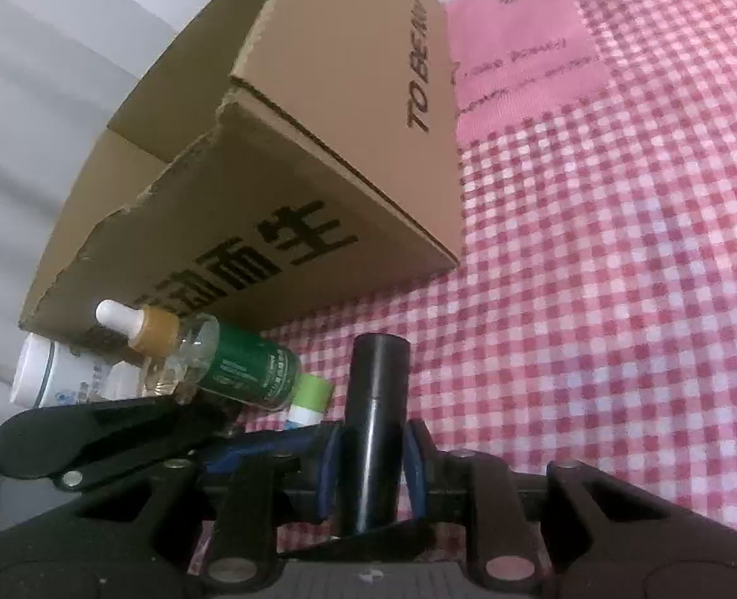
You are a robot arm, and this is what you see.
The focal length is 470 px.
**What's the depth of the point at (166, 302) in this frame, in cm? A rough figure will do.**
22 centimetres

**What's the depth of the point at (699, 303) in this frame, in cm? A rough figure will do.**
11 centimetres

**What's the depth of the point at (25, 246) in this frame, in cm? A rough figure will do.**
102 centimetres

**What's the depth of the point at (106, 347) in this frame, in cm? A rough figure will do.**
29 centimetres

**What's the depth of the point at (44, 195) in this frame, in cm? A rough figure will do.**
107 centimetres

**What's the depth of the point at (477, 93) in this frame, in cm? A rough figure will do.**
22 centimetres

